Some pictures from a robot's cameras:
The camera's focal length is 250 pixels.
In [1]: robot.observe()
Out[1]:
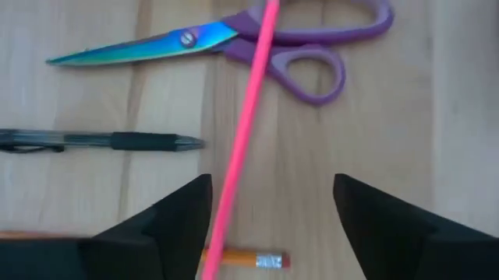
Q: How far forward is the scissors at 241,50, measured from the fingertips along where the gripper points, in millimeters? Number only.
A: 60
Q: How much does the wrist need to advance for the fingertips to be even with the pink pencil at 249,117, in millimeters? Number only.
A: 44
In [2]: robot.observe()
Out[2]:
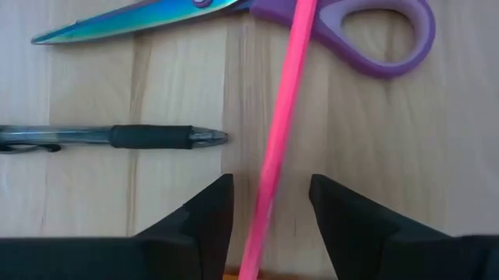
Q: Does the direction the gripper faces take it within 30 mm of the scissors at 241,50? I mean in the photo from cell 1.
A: No
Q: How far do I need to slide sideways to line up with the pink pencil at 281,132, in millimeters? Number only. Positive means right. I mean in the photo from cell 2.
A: +2
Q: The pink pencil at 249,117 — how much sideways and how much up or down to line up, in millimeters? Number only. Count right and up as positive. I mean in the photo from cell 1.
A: -12, +20
